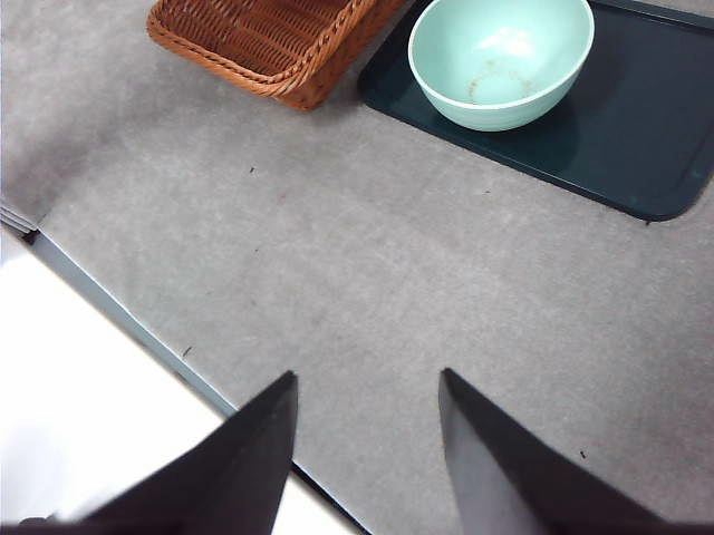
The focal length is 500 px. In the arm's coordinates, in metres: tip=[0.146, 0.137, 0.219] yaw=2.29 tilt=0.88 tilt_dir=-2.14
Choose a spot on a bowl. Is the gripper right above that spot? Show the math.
Bowl: at (501, 61)
Going straight down, the gripper lands at: (471, 464)
Gap right in the image ≈ 0.050 m
Gap up in the image ≈ 0.287 m
Image right, in the arm's axes = (cos(yaw), sin(yaw)) = (cos(2.29), sin(2.29)) = (-0.659, 0.752)
Image up, in the arm's axes = (-sin(yaw), cos(yaw)) = (-0.752, -0.659)
Move = gap right × image right + gap up × image up = 0.050 × (-0.659, 0.752) + 0.287 × (-0.752, -0.659) = (-0.249, -0.152) m
Goal = tip + move = (0.146, 0.137) + (-0.249, -0.152) = (-0.103, -0.015) m
Length of the move = √((-0.249)² + (-0.152)²) = 0.292 m
Lined up (within 0.02 m)? 0.292 ≥ 0.02, so no
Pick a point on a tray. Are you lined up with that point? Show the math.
Tray: at (635, 123)
Going straight down, the gripper lands at: (471, 464)
Gap right in the image ≈ 0.130 m
Gap up in the image ≈ 0.217 m
Image right, in the arm's axes = (cos(yaw), sin(yaw)) = (cos(2.29), sin(2.29)) = (-0.659, 0.752)
Image up, in the arm's axes = (-sin(yaw), cos(yaw)) = (-0.752, -0.659)
Move = gap right × image right + gap up × image up = 0.130 × (-0.659, 0.752) + 0.217 × (-0.752, -0.659) = (-0.249, -0.045) m
Goal = tip + move = (0.146, 0.137) + (-0.249, -0.045) = (-0.103, 0.092) m
Length of the move = √((-0.249)² + (-0.045)²) = 0.253 m
Lined up (within 0.02 m)? 0.253 ≥ 0.02, so no
